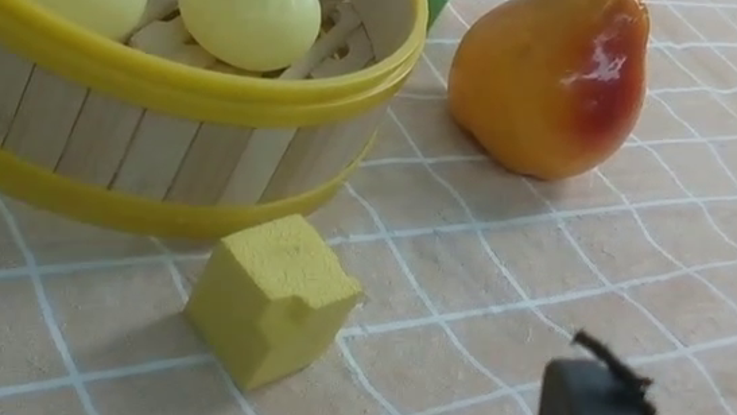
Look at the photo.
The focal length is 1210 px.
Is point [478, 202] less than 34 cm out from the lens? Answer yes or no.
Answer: No
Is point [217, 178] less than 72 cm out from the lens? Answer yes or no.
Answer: Yes
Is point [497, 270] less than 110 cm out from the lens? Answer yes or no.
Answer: Yes
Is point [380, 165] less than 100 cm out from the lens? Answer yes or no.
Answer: Yes
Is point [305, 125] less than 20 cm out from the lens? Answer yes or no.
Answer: No
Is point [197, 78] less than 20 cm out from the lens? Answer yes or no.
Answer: No
